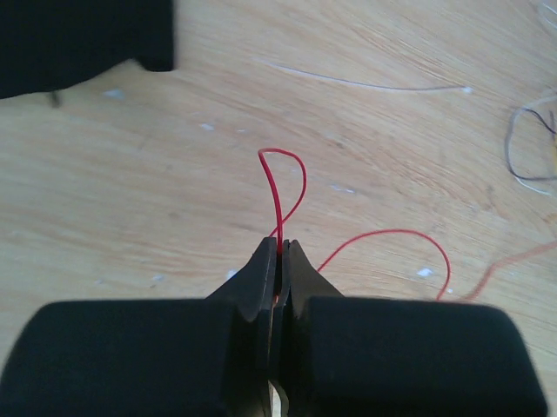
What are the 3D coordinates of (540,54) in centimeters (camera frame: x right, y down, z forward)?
(33.5, -19.9, 43.3)

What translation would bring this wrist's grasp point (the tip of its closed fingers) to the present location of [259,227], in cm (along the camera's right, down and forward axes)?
(-0.8, -0.4, 11.1)

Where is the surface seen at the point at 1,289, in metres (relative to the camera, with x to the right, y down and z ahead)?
(-0.161, 0.047, 0.196)

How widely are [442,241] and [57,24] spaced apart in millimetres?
348

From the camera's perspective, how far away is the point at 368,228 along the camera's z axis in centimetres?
29.8

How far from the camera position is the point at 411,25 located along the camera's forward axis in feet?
1.160

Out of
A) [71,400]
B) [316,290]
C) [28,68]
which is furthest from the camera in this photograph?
[28,68]

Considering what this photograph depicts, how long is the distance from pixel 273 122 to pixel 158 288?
15.4 centimetres

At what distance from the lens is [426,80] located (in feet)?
1.151

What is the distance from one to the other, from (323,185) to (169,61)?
14.9 centimetres

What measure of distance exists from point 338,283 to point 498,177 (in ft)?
0.767

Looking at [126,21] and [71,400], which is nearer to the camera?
[71,400]

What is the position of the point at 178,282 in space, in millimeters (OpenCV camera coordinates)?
(-69, 50, 233)

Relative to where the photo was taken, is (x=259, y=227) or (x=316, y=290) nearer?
(x=316, y=290)

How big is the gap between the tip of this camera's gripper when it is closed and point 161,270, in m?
0.111

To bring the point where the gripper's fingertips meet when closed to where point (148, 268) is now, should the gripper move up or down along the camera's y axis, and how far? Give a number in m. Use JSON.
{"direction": "down", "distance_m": 0.021}

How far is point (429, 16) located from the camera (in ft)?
1.202

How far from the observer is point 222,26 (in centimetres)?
27.2

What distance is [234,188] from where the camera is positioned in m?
0.257

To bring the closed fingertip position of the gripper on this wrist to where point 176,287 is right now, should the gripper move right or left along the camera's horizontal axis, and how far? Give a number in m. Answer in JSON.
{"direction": "left", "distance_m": 0.064}

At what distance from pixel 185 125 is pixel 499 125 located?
0.348 m

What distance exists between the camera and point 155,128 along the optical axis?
242 mm

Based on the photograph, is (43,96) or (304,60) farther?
(304,60)

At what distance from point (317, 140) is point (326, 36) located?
0.102 meters

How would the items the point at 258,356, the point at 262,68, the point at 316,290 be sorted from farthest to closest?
1. the point at 262,68
2. the point at 316,290
3. the point at 258,356

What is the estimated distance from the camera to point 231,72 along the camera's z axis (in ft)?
0.885

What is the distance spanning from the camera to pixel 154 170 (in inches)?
9.34
